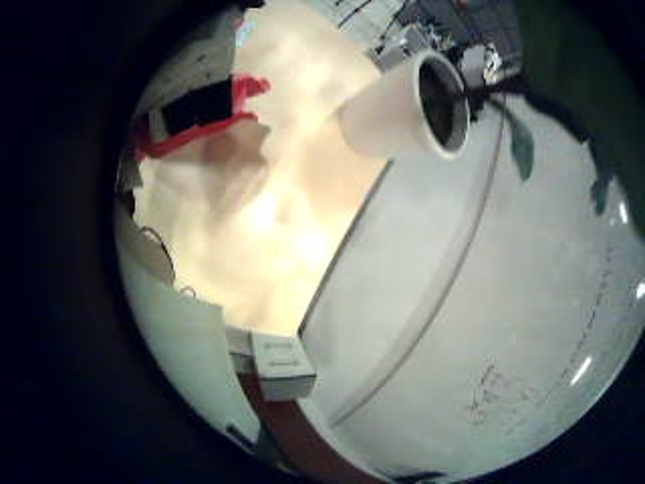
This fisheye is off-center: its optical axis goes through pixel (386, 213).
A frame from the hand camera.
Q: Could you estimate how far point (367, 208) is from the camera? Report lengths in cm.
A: 109.2 centimeters.
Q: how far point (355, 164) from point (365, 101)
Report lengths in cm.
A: 15.7 centimeters.
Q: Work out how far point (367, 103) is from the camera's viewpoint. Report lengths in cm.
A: 21.6 centimeters.
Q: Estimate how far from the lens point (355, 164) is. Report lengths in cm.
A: 35.3 centimeters.
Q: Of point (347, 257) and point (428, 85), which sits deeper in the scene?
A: Point (347, 257).
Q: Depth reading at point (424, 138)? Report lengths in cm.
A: 19.1 centimeters.
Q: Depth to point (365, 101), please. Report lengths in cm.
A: 21.8 centimeters.
